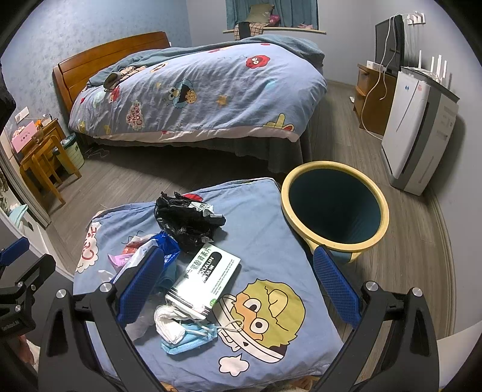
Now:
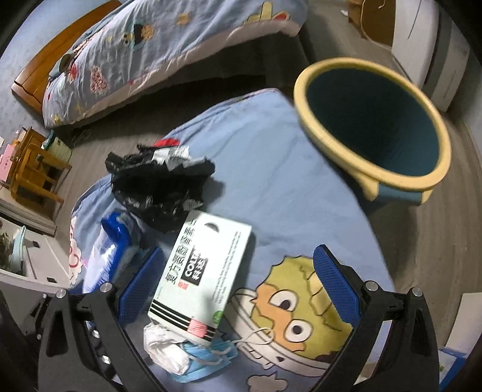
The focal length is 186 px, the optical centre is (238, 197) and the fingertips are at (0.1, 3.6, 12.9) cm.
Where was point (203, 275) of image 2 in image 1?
[208, 278]
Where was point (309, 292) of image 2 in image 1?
[269, 302]
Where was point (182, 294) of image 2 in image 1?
[193, 286]
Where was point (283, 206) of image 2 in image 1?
[261, 252]
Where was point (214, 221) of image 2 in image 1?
[219, 251]
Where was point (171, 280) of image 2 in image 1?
[188, 277]
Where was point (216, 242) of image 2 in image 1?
[219, 262]
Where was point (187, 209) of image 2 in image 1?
[204, 241]
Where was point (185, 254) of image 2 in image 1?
[199, 265]
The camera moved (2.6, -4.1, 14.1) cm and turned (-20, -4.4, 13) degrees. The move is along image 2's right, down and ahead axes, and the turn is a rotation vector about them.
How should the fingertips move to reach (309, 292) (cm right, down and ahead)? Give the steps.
Match in image 1: (269, 302)
Lens distortion: significant, but it mostly cancels in the depth
Corrected for the turn = (269, 302) rotated by (20, 4.4, -13) degrees = (293, 220)
Parallax in y = 220 - 292 = -72 px
Pixels from centre = 220 - 197 = 23 px
Depth = (focal length × move down - pixels from centre × move ahead) / parallax = (186 × (-4.1) - 23 × 14.1) / (-72) = (-762.6 - 324.3) / (-72) = -1086.9 / (-72) = 15.1 cm
Right of the camera ≈ 6.8 cm
Down from the camera ≈ 9.0 cm
Offset = (right, down, depth) - fingertips = (6.8, 9.0, 15.1) - (0.1, 3.6, 12.9) = (6.7, 5.4, 2.2) cm
Between the fingers? no
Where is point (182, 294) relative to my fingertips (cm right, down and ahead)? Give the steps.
Match in image 1: (193, 286)
Lens distortion: significant, but it mostly cancels in the depth
Corrected for the turn = (193, 286) rotated by (20, 4.4, -13) degrees = (223, 220)
Parallax in y = 220 - 294 = -74 px
Pixels from centre = 220 - 197 = 23 px
Depth = (focal length × move down - pixels from centre × move ahead) / parallax = (186 × (-4.1) - 23 × 14.1) / (-74) = (-762.6 - 324.3) / (-74) = -1086.9 / (-74) = 14.7 cm
Right of the camera ≈ -5.1 cm
Down from the camera ≈ 8.8 cm
Offset = (right, down, depth) - fingertips = (-5.1, 8.8, 14.7) - (0.1, 3.6, 12.9) = (-5.2, 5.2, 1.8) cm
Between the fingers? no
